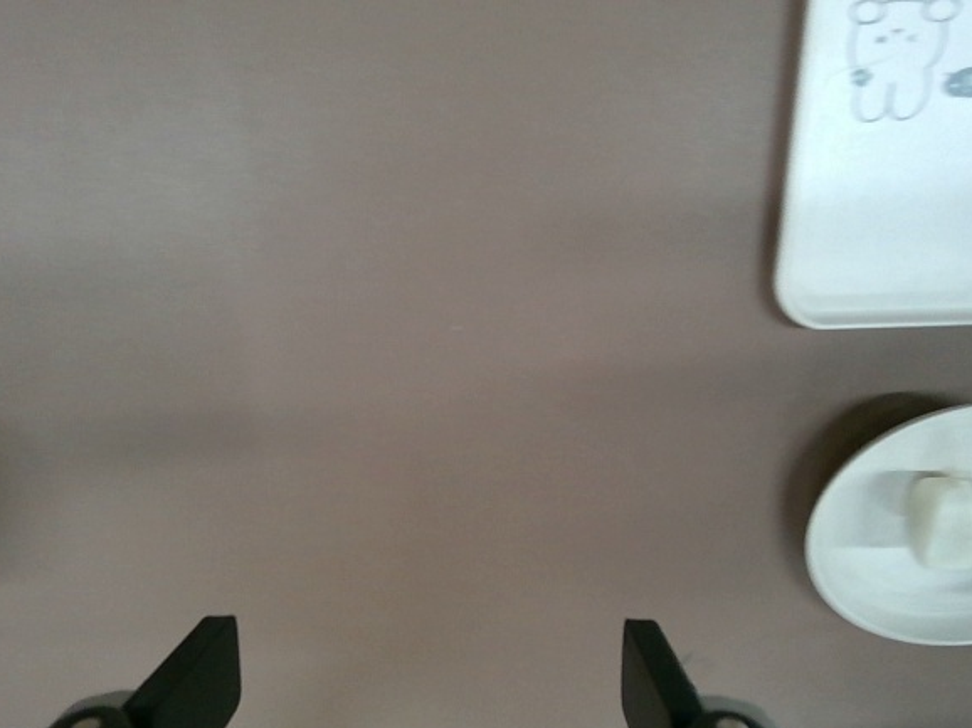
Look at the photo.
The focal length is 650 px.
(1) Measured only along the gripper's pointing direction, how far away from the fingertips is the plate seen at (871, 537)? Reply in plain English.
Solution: About 30 centimeters.
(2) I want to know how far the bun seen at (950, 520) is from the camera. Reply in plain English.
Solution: The camera is 42 centimeters from the bun seen at (950, 520).
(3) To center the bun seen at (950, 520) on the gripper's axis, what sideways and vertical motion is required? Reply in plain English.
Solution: To center the bun seen at (950, 520) on the tool axis, the gripper moves 32 centimeters right and 3 centimeters down.
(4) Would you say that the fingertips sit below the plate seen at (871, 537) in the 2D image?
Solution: Yes.
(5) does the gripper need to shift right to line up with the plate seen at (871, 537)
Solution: Yes
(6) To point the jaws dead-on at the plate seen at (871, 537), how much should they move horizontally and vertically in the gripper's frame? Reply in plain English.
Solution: The alignment correction needed for the plate seen at (871, 537) in the gripper's own frame is 30 centimeters right and 5 centimeters down.
